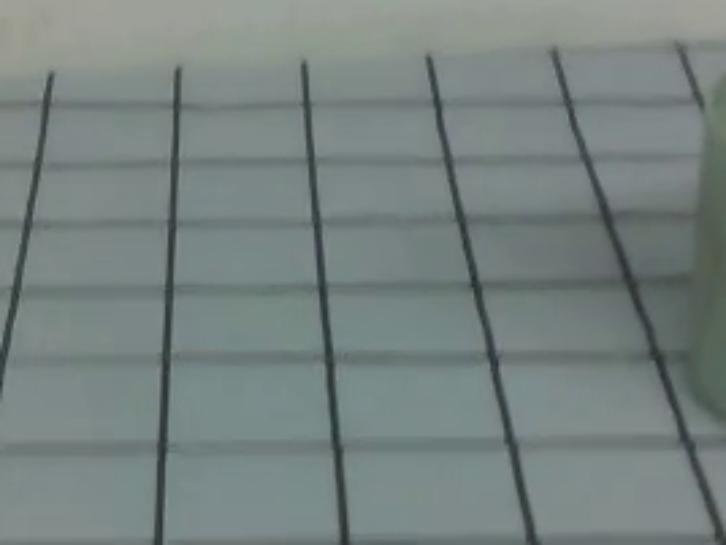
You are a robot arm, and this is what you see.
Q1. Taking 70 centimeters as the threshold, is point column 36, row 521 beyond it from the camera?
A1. nope

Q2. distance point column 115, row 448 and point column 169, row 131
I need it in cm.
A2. 16.3 centimeters

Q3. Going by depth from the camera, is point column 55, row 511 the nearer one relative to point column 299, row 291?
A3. yep

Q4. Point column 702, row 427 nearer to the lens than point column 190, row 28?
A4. yep

